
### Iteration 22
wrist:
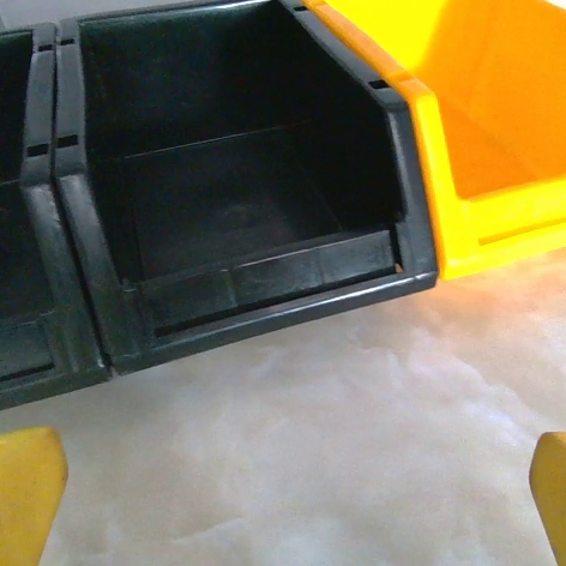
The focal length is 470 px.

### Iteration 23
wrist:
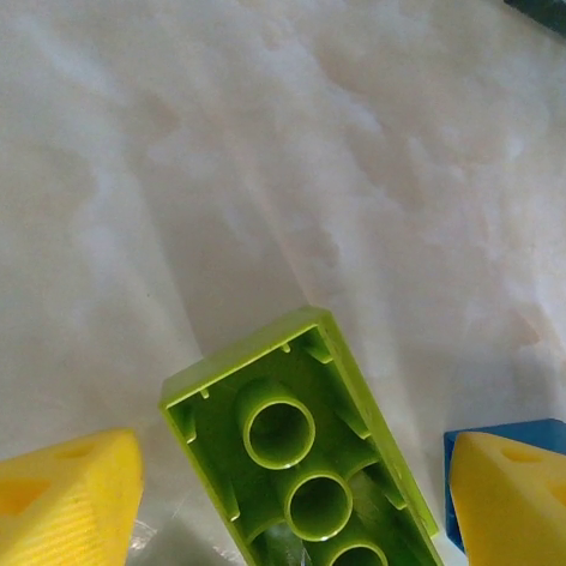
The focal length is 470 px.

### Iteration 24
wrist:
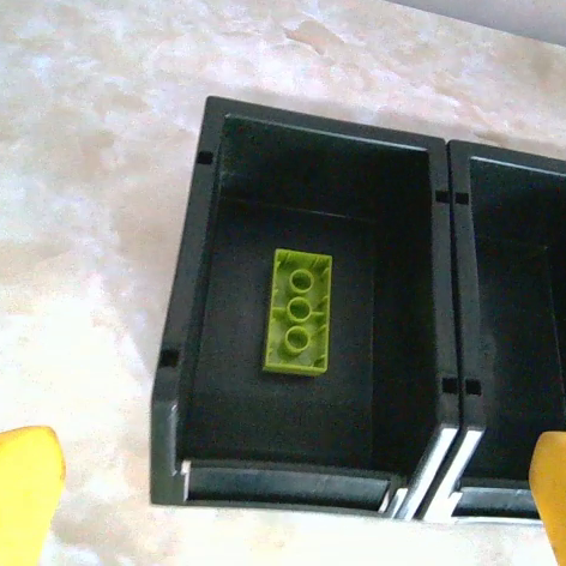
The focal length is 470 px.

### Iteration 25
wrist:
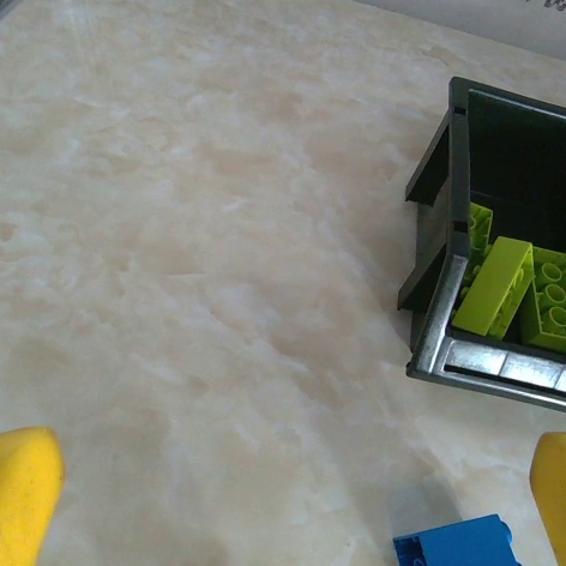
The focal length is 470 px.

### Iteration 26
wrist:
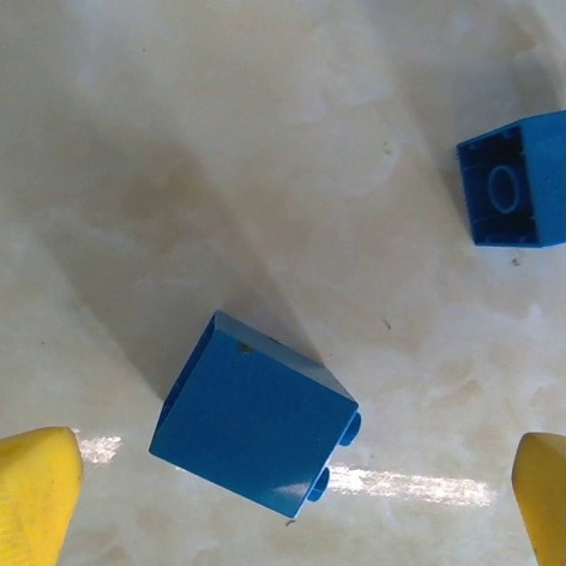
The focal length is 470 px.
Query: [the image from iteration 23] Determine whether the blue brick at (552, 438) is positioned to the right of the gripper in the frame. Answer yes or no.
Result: Yes.
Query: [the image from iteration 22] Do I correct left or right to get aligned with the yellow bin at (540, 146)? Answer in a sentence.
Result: Measured against the claw, the yellow bin at (540, 146) lies right.
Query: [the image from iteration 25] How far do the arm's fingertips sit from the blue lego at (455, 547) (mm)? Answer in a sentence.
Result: The blue lego at (455, 547) lies roughly 139 mm from the fingertips.
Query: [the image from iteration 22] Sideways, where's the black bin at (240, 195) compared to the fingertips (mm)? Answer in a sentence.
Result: In the left-right direction, the black bin at (240, 195) is displaced from the claw by 31 mm left.
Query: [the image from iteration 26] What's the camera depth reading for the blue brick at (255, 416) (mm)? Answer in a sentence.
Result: The blue brick at (255, 416) lies at roughly 107 mm from the camera.
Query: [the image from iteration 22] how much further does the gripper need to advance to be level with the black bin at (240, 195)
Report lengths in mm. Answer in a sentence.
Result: The forward distance from the fingertips along the gripper's pointing direction to the black bin at (240, 195) is 181 mm.
